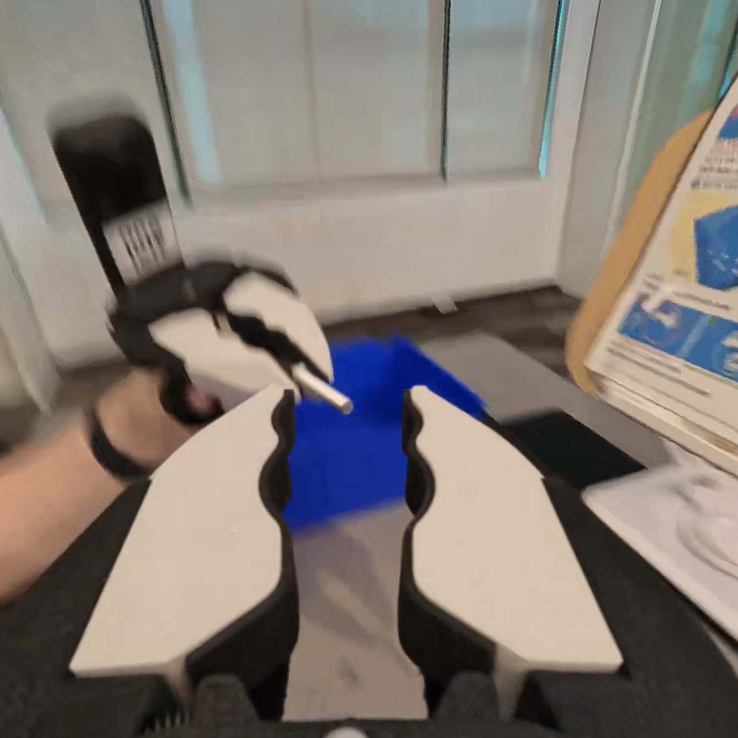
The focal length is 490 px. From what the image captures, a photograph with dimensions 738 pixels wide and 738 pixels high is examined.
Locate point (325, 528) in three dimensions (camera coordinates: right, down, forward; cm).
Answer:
(-4.6, 16.4, 48.3)

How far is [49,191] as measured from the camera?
249.3cm

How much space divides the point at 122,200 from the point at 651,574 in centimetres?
27.7

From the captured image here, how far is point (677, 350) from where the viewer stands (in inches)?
15.39

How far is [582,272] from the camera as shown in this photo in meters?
3.47

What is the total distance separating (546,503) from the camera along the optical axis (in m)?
0.09

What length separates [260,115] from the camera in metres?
2.72

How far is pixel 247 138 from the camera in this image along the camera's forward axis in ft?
8.98

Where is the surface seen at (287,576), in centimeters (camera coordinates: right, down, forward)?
(-1.3, 3.2, 7.2)

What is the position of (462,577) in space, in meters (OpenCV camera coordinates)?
(0.014, 0.032, 0.072)

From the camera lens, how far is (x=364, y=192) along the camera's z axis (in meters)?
3.00

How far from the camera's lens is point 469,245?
11.021ft

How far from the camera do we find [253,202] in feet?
9.19
